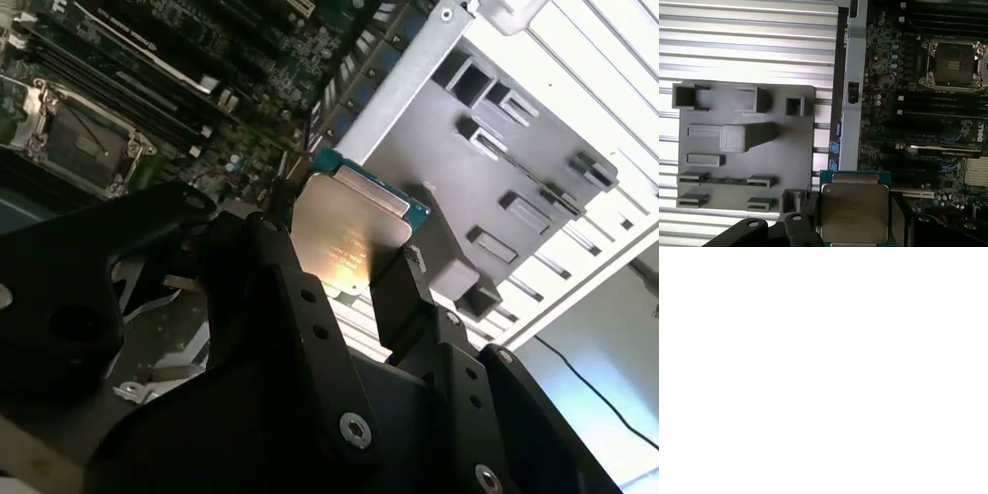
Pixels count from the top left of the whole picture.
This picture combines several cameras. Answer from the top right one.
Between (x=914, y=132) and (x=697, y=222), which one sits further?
(x=697, y=222)

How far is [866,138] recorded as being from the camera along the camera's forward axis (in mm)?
373

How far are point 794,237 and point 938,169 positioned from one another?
0.331 meters

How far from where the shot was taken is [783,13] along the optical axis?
399mm

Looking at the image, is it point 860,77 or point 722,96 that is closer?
point 860,77

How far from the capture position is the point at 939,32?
361 mm

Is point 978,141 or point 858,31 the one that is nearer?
point 858,31

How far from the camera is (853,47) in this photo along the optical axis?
0.223 metres

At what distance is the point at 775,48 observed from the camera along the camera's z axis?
0.402m

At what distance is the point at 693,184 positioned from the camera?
1.267ft

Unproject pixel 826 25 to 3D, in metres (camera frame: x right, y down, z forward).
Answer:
(0.004, -0.157, 0.394)

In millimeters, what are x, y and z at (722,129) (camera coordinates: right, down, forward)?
(-107, 6, 264)

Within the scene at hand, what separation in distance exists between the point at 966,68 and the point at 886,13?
0.478 ft

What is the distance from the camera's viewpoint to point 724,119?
0.404m

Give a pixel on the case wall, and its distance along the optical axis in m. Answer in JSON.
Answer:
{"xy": [850, 35], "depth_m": 0.226}

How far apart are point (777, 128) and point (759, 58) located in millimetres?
118

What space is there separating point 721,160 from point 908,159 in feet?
0.974

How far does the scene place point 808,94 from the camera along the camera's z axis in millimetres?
396
